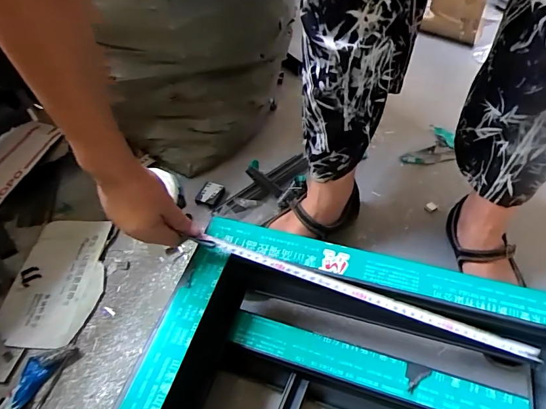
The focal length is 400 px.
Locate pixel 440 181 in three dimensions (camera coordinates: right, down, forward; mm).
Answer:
(316, -43, 750)

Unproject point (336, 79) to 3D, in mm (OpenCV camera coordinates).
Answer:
(72, -140, 452)

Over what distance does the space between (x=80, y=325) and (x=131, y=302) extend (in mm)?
74

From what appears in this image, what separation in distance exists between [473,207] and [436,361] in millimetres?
223

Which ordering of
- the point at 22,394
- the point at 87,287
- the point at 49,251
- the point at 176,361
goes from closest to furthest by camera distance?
the point at 176,361
the point at 22,394
the point at 87,287
the point at 49,251

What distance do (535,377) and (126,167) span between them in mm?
513

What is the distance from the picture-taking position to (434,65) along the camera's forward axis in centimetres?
103.5

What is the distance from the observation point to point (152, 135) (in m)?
0.774

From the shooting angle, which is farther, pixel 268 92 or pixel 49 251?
pixel 268 92

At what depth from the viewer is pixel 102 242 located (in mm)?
676

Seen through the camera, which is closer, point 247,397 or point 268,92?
point 247,397

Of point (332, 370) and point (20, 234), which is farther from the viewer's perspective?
point (20, 234)

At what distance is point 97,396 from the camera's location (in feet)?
1.733

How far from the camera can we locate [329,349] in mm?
486

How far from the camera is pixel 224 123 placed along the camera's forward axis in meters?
0.762

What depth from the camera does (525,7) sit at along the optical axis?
0.428m

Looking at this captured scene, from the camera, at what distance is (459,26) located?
1.020 meters

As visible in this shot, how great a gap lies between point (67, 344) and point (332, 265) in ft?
1.257

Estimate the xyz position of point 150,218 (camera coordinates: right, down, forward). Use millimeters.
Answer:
(-134, 16, 450)

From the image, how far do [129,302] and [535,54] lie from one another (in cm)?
61.0

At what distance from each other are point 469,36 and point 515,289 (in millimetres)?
808

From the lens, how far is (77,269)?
64.9 centimetres

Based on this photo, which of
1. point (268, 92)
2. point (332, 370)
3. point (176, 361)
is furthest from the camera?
point (268, 92)
